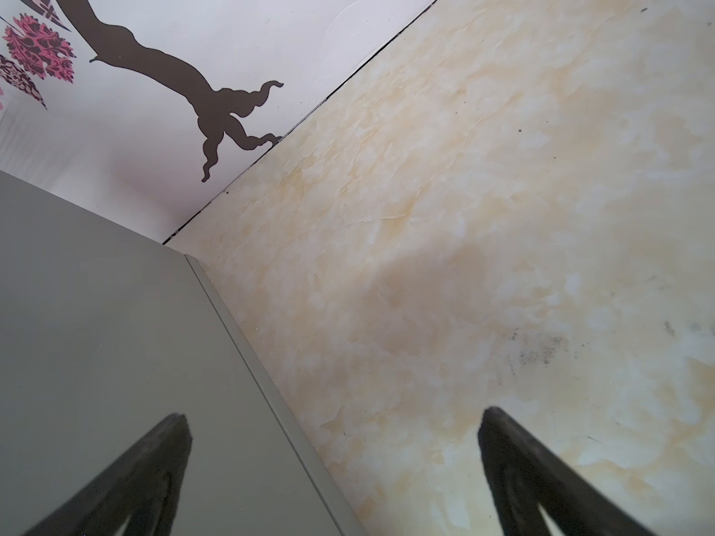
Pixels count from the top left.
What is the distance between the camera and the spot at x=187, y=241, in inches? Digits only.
23.1

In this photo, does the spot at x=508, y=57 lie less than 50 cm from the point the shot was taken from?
yes

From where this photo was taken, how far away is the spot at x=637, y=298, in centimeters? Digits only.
17.5

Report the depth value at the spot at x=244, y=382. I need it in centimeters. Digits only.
27.7

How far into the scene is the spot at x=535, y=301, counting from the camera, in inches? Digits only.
7.9

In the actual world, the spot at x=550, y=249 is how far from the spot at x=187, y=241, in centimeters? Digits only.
60.9

